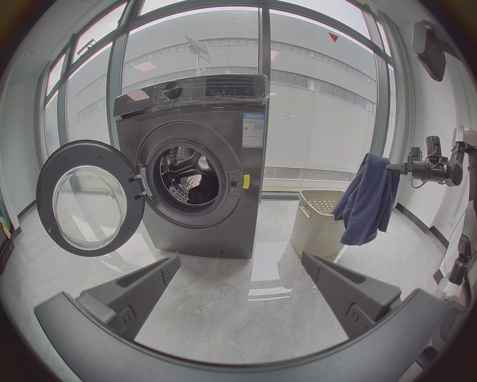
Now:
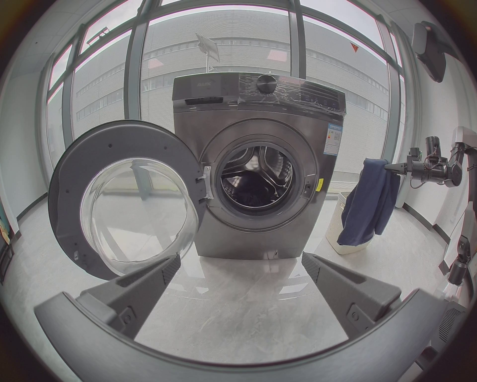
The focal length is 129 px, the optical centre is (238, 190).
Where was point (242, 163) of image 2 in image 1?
[193, 162]
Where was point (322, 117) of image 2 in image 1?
[234, 108]
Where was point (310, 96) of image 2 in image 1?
[216, 89]
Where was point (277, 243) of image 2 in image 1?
[220, 241]
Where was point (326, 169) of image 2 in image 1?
[251, 165]
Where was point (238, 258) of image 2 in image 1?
[189, 253]
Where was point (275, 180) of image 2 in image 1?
hidden
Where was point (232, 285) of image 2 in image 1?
[177, 277]
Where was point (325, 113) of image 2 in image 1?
[236, 103]
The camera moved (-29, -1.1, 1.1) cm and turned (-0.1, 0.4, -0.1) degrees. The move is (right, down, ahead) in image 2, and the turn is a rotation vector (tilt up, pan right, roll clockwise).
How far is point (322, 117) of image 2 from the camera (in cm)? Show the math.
Same point in image 1: (234, 108)
Lens distortion: too large to triangulate
Depth by eye ≈ 34.4 cm
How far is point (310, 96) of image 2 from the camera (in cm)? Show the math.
Same point in image 1: (216, 89)
Lens distortion: too large to triangulate
Depth by eye ≈ 31.5 cm
